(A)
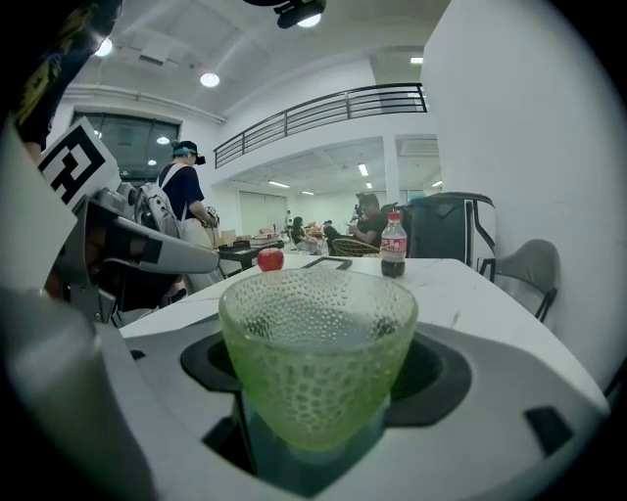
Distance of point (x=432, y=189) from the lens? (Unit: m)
approximately 5.1 metres
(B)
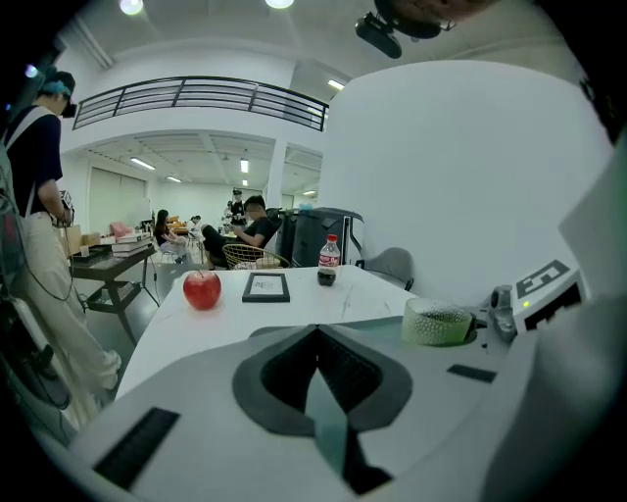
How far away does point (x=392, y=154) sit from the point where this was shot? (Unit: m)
approximately 1.3 metres
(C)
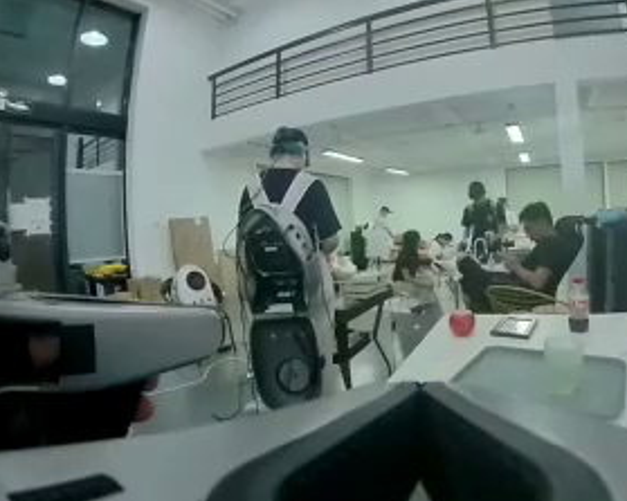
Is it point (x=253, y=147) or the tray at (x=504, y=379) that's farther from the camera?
point (x=253, y=147)
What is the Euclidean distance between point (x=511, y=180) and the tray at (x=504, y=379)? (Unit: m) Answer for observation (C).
approximately 6.9 metres
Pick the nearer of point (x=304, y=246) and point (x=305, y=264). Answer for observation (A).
point (x=305, y=264)
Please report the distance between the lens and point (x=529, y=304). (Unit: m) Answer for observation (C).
approximately 1.5 metres
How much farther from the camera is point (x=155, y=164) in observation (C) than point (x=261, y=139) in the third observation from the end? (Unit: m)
1.9 metres
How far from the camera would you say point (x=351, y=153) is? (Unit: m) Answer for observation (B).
approximately 1.9 metres
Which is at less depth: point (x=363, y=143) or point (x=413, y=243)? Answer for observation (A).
point (x=413, y=243)
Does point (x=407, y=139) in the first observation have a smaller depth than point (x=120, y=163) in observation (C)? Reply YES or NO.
YES
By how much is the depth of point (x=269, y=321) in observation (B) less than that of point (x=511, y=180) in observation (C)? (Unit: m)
5.9 metres
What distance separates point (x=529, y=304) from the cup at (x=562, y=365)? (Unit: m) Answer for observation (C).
approximately 1.2 metres
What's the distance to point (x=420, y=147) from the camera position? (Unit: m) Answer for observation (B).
approximately 1.0 metres
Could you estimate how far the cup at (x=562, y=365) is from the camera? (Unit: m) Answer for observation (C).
approximately 0.5 metres
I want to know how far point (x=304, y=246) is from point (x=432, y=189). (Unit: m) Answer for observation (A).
approximately 6.0 metres
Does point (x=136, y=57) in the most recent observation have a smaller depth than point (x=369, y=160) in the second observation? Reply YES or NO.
NO
